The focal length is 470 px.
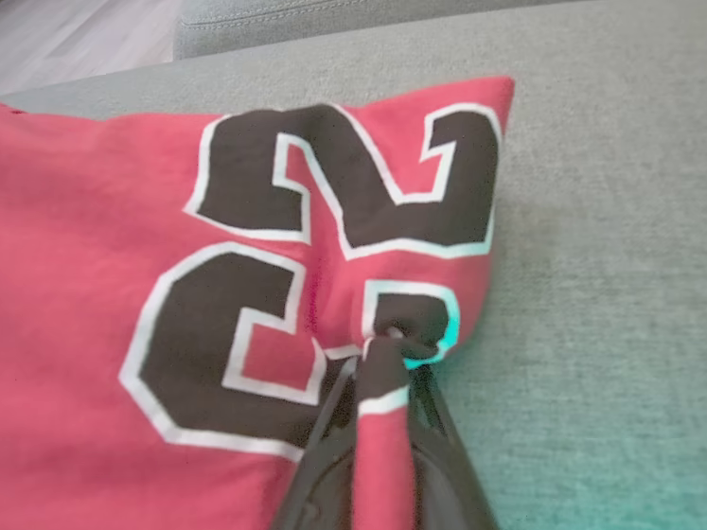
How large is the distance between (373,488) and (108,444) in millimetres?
49

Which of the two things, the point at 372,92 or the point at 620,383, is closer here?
the point at 620,383

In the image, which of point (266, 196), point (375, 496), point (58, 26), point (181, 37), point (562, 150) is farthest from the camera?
point (58, 26)

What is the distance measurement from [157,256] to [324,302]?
0.04 m

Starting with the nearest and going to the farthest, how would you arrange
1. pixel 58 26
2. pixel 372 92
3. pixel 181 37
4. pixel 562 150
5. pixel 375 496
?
pixel 375 496 < pixel 562 150 < pixel 372 92 < pixel 181 37 < pixel 58 26

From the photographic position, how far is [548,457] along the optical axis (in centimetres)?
8.3

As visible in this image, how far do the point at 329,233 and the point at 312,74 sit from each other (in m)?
0.14

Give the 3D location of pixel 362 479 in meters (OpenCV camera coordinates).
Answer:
(0.001, 0.033, 0.068)

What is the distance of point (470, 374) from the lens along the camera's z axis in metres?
0.10

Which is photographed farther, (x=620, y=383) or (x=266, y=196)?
(x=266, y=196)

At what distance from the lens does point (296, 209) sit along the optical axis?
11.1cm

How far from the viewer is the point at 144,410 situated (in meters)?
0.08

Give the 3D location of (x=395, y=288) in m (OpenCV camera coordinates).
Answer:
(0.009, 0.005, 0.095)

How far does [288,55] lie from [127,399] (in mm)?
210

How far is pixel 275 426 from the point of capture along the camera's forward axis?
0.09 m

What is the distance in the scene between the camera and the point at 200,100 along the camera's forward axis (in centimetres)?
22.3

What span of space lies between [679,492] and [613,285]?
0.05m

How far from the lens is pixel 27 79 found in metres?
1.46

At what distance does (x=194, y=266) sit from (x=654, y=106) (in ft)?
0.49

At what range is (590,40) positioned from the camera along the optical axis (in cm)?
20.0

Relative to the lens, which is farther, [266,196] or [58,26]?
[58,26]

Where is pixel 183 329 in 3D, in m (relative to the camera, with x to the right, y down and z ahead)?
(-0.033, 0.013, 0.091)

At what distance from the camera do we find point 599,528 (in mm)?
73
